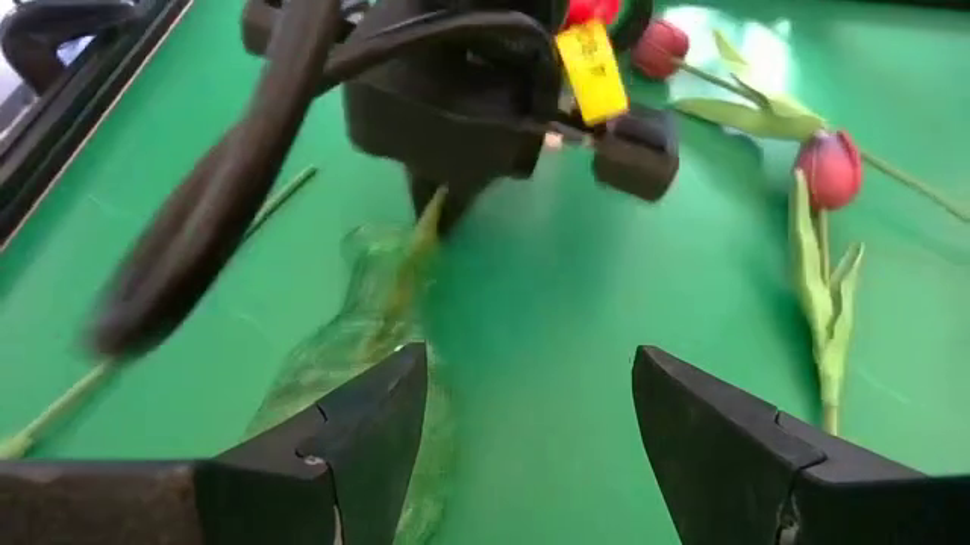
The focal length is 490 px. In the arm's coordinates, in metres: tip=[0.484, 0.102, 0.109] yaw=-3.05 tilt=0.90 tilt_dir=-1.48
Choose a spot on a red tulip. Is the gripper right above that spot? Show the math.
Red tulip: pixel (829, 161)
Going straight down, the gripper lands at: (514, 463)
Error right in the image ≈ 0.172 m
Error up in the image ≈ 0.148 m
Image right, in the arm's axes = (cos(yaw), sin(yaw)) = (cos(-3.05), sin(-3.05)) = (-0.996, -0.091)
Image up, in the arm's axes = (-sin(yaw), cos(yaw)) = (0.091, -0.996)
Move = error right × image right + error up × image up = 0.172 × (-0.996, -0.091) + 0.148 × (0.091, -0.996) = (-0.158, -0.163) m
Goal = tip + move = (0.484, 0.102) + (-0.158, -0.163) = (0.326, -0.061) m
Length of the move = √((-0.158)² + (-0.163)²) = 0.227 m
Lined up (within 0.02 m)? 0.227 ≥ 0.02, so no
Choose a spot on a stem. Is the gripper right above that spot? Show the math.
Stem: pixel (890, 171)
Going straight down, the gripper lands at: (514, 463)
Error right in the image ≈ 0.232 m
Error up in the image ≈ 0.166 m
Image right, in the arm's axes = (cos(yaw), sin(yaw)) = (cos(-3.05), sin(-3.05)) = (-0.996, -0.091)
Image up, in the arm's axes = (-sin(yaw), cos(yaw)) = (0.091, -0.996)
Move = error right × image right + error up × image up = 0.232 × (-0.996, -0.091) + 0.166 × (0.091, -0.996) = (-0.216, -0.186) m
Goal = tip + move = (0.484, 0.102) + (-0.216, -0.186) = (0.268, -0.084) m
Length of the move = √((-0.216)² + (-0.186)²) = 0.285 m
Lined up (within 0.02 m)? 0.285 ≥ 0.02, so no
